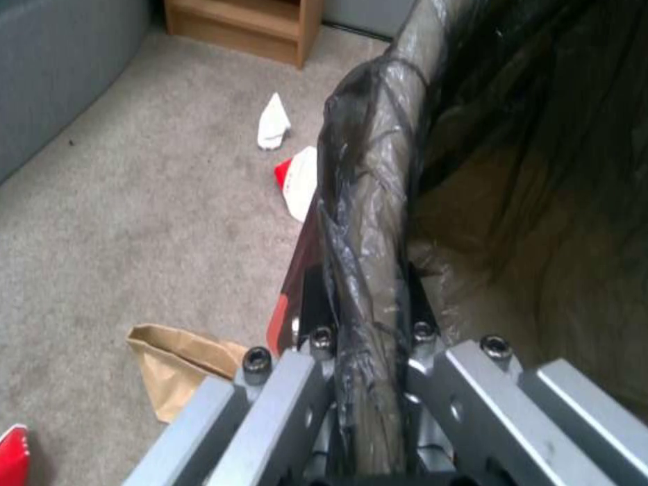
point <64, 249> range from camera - 18.6 inches
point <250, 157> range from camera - 26.0 inches
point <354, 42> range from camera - 42.5 inches
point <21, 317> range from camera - 16.1 inches
